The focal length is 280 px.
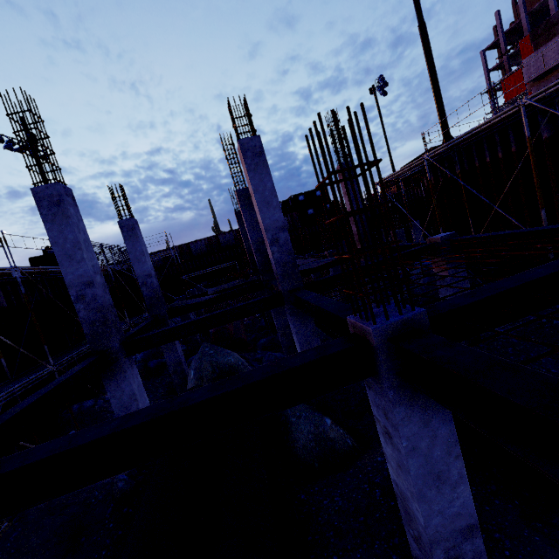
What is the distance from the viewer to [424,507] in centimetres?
290

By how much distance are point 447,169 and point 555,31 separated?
5.70 m

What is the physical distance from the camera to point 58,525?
21.0 feet

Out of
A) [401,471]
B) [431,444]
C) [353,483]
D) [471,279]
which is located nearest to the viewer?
[431,444]

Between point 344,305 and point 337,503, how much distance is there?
4.34 metres

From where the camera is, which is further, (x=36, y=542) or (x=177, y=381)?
(x=177, y=381)

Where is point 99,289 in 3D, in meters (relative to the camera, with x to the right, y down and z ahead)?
(-4.49, 0.25, 6.96)

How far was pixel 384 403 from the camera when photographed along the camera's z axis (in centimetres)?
295

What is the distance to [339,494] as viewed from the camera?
5.89 metres

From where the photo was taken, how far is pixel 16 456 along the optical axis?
2.58m

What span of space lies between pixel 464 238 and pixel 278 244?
16.8ft

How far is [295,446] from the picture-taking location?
7305mm

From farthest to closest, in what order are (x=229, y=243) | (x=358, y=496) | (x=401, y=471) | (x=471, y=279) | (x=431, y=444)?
1. (x=229, y=243)
2. (x=471, y=279)
3. (x=358, y=496)
4. (x=401, y=471)
5. (x=431, y=444)

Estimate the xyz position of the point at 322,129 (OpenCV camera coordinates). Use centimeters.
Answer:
(40, -138, 258)

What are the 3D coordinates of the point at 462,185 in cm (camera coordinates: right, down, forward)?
(789, -405, 1205)

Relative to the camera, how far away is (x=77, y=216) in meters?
7.03

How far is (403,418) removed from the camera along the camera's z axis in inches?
110

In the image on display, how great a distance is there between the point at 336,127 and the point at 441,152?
38.8 feet

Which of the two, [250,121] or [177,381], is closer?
[250,121]

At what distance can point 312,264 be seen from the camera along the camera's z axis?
1358 centimetres

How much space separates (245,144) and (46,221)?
16.8 ft

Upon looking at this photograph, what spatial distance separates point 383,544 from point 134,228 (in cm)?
1221

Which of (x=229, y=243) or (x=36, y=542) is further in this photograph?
(x=229, y=243)
